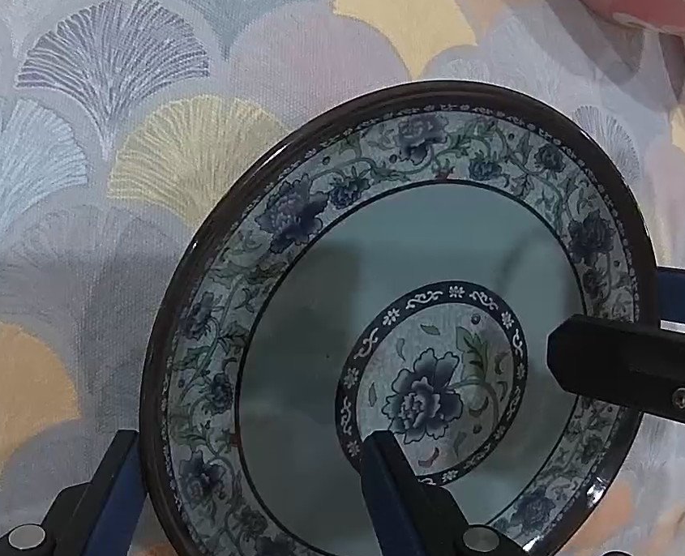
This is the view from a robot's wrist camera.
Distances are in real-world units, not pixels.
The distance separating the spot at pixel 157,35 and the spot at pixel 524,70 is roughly 5.9 inches.
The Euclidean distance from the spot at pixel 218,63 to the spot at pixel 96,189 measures 2.2 inches.
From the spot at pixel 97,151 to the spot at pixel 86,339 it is 2.2 inches.
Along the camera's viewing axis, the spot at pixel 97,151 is 5.2 inches out.
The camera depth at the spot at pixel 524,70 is 7.7 inches.
